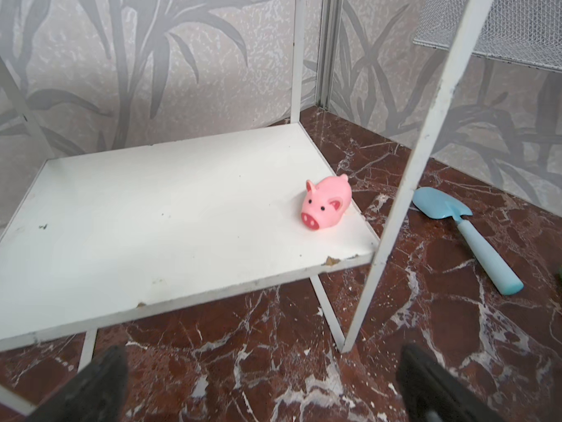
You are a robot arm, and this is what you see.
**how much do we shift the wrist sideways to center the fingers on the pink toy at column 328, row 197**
0.052 m to the right to line up with the pink toy at column 328, row 197.

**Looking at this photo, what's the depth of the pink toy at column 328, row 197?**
Depth: 0.209 m.

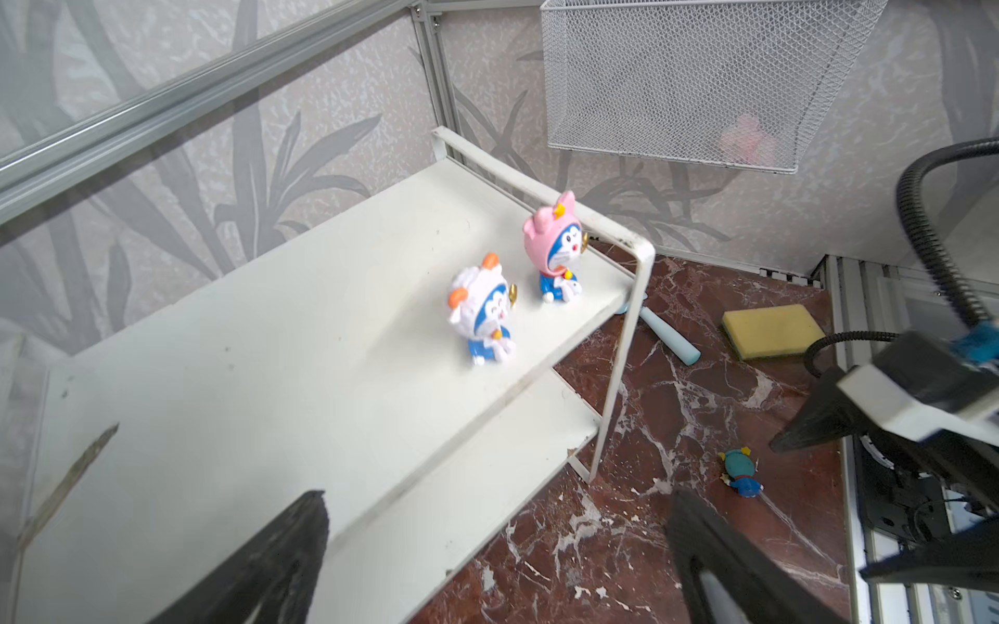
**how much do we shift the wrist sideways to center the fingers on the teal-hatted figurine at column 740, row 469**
0.288 m to the right to line up with the teal-hatted figurine at column 740, row 469.

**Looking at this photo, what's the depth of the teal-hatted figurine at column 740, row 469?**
Depth: 0.409 m.

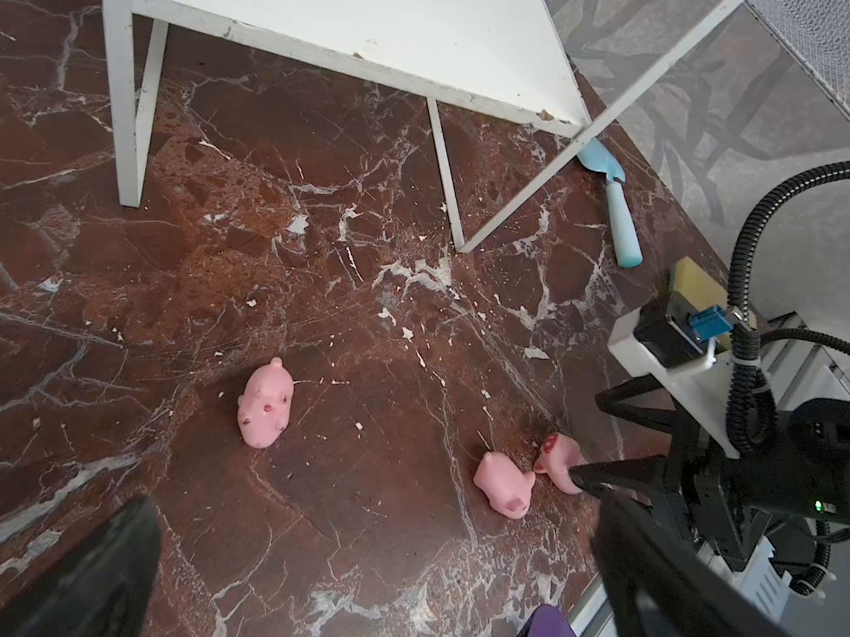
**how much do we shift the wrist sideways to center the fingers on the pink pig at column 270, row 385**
0.062 m to the left to line up with the pink pig at column 270, row 385.

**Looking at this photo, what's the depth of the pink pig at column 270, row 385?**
Depth: 0.274 m.

